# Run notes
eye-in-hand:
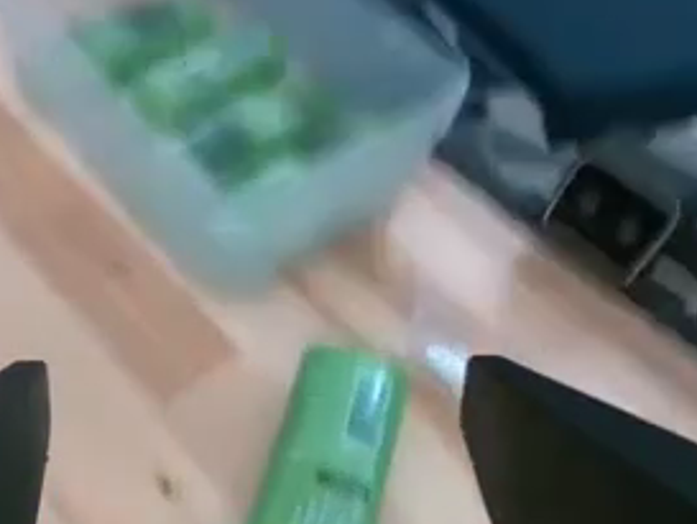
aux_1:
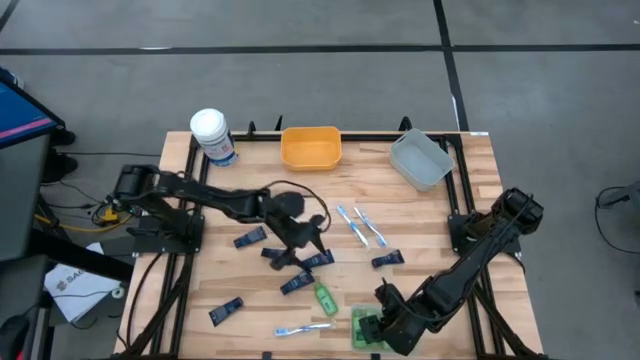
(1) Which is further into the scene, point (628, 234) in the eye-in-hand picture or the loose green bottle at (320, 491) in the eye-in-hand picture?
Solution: point (628, 234) in the eye-in-hand picture
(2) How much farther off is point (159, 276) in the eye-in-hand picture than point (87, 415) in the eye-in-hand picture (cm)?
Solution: around 5 cm
